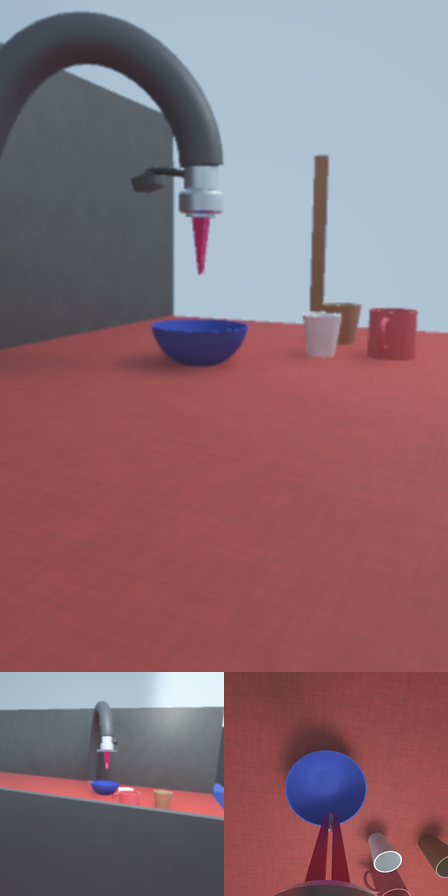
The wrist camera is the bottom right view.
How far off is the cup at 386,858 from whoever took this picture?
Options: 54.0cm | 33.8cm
33.8cm
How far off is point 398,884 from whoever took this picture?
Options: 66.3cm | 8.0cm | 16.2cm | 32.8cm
32.8cm
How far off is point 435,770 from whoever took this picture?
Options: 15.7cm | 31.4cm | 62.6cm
31.4cm
